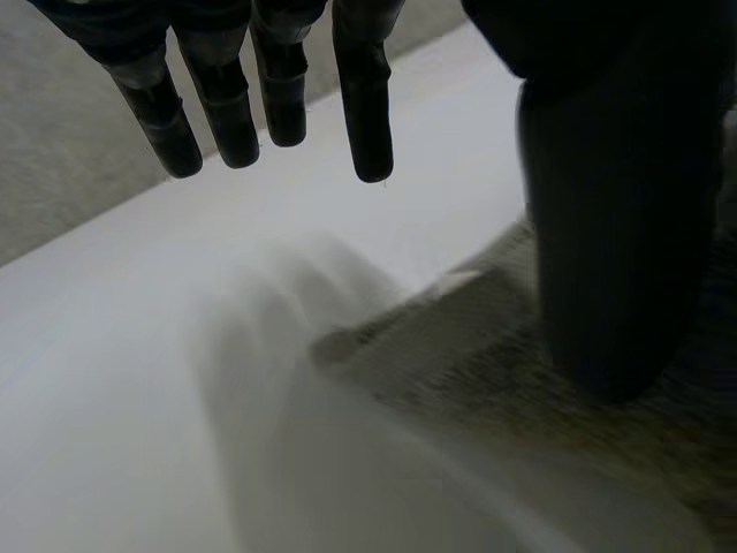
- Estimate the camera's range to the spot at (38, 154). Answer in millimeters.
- 436 millimetres.
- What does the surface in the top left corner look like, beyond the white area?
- It is grey with a faint, mottled pattern.
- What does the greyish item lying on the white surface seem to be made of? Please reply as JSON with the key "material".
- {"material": "fabric"}
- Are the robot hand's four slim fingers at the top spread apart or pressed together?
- Spread apart
